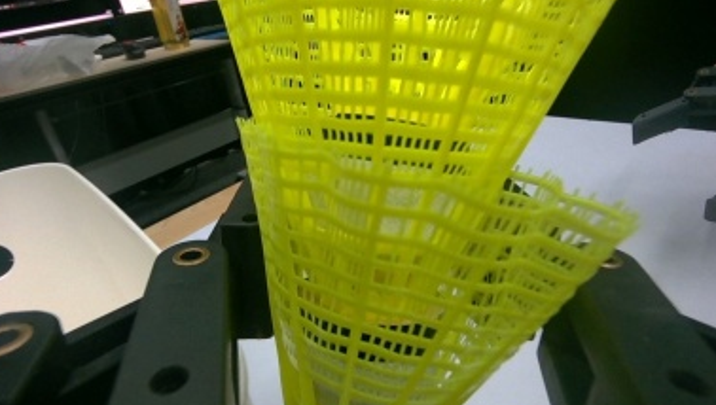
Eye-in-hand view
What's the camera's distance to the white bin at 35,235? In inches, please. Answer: Around 9.7 inches.
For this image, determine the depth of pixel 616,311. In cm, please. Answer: I'd say 6.6 centimetres.
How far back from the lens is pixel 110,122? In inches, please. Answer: Roughly 62.7 inches from the viewpoint.
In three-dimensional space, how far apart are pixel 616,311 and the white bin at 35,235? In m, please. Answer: Just about 0.304 metres.
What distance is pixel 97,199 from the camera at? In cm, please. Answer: Pixel 97,199 sits about 19.0 centimetres away.
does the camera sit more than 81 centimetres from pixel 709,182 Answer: No
